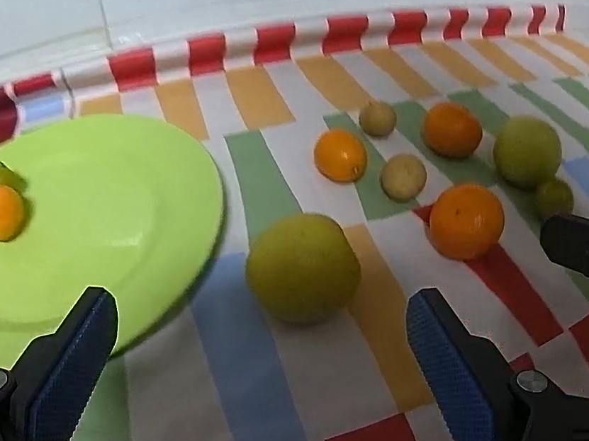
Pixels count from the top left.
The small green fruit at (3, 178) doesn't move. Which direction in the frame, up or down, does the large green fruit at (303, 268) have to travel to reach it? up
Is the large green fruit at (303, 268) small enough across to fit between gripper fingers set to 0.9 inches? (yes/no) no
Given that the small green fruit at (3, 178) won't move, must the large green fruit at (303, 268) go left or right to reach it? left
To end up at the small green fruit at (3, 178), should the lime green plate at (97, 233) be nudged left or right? left
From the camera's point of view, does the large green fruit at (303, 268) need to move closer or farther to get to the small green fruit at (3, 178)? farther
